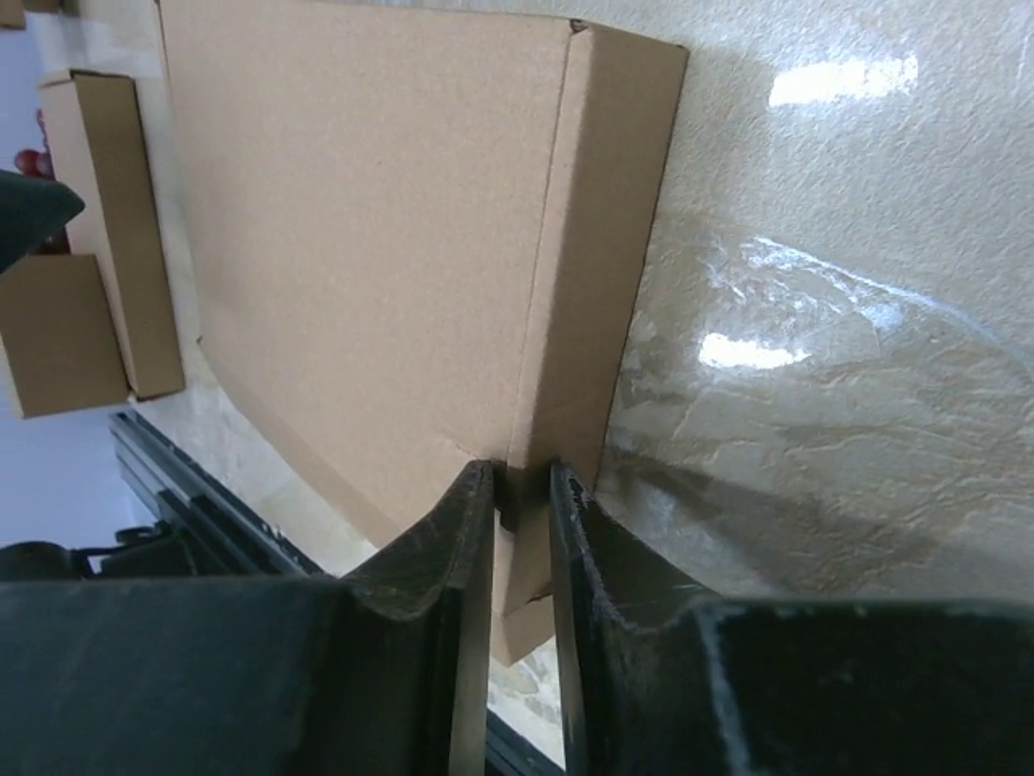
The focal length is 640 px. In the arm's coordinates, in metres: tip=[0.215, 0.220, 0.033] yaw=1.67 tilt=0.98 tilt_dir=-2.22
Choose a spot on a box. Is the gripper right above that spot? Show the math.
Box: pixel (91, 113)
Going straight down, the gripper lands at: (583, 453)
Offset right in the image ≈ -0.363 m
Offset up in the image ≈ 0.118 m
Image right, in the arm's axes = (cos(yaw), sin(yaw)) = (cos(1.67), sin(1.67)) = (-0.099, 0.995)
Image up, in the arm's axes = (-sin(yaw), cos(yaw)) = (-0.995, -0.099)
Move = offset right · image right + offset up · image up = -0.363 · (-0.099, 0.995) + 0.118 · (-0.995, -0.099) = (-0.081, -0.373) m
Goal = tip + move = (0.215, 0.220) + (-0.081, -0.373) = (0.134, -0.153) m
Length of the move = √((-0.081)² + (-0.373)²) = 0.382 m
Lined up (within 0.02 m)? 0.382 ≥ 0.02, so no
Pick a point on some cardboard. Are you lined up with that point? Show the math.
Cardboard: pixel (58, 346)
Going straight down, the gripper lands at: (583, 453)
Offset right in the image ≈ -0.402 m
Offset up in the image ≈ -0.021 m, after correcting for the viewing angle (in raw pixels, the point is above the landing spot)
Image right, in the arm's axes = (cos(yaw), sin(yaw)) = (cos(1.67), sin(1.67)) = (-0.099, 0.995)
Image up, in the arm's axes = (-sin(yaw), cos(yaw)) = (-0.995, -0.099)
Move = offset right · image right + offset up · image up = -0.402 · (-0.099, 0.995) + (-0.021) · (-0.995, -0.099) = (0.061, -0.398) m
Goal = tip + move = (0.215, 0.220) + (0.061, -0.398) = (0.276, -0.178) m
Length of the move = √(0.061² + (-0.398)²) = 0.403 m
Lined up (within 0.02 m)? 0.403 ≥ 0.02, so no
